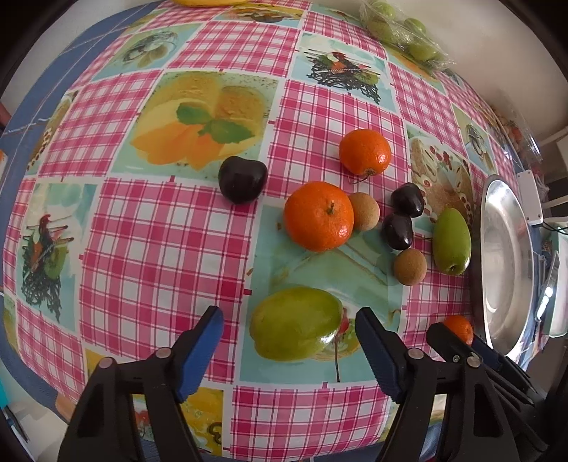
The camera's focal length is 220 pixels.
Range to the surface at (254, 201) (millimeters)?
134 mm
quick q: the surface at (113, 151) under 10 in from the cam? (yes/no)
Yes
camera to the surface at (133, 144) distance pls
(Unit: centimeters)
12.1 cm
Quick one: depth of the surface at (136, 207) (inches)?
4.6 in
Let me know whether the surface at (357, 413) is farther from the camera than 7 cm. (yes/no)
Yes
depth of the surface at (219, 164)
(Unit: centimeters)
13.3 cm
